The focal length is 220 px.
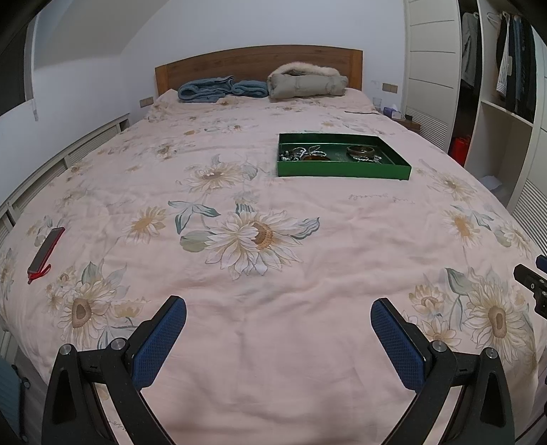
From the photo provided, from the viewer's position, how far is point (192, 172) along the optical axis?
47.7 centimetres

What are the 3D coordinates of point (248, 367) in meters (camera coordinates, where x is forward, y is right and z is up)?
(0.167, -0.024, -0.131)

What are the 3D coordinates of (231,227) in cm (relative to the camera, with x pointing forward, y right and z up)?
(31.1, -6.1, -0.7)

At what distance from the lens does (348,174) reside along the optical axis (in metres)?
0.423

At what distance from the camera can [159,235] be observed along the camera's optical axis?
0.304 meters

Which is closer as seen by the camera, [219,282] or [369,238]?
[219,282]

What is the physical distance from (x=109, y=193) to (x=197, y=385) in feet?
1.699

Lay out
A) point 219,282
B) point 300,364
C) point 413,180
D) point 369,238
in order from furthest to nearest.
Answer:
point 413,180
point 369,238
point 219,282
point 300,364

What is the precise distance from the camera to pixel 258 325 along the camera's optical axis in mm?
200

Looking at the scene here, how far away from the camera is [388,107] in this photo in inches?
62.73

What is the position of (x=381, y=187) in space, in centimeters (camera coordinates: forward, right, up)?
(38.9, 21.1, 7.0)

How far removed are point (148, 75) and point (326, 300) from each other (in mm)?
2339

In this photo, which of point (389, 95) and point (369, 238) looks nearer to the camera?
point (369, 238)

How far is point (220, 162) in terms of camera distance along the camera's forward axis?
0.510 m

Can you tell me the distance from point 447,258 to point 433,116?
5.541ft

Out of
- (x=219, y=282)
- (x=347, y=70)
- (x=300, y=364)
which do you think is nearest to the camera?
(x=300, y=364)

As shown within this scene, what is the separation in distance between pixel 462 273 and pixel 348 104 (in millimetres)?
1303

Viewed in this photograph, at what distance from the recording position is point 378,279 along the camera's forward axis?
0.229 m

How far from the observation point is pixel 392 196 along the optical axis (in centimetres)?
36.3

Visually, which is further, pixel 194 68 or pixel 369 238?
pixel 194 68

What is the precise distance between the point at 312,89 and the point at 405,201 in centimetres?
120.8

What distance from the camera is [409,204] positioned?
1.129 feet

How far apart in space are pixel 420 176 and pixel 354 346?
43.7cm
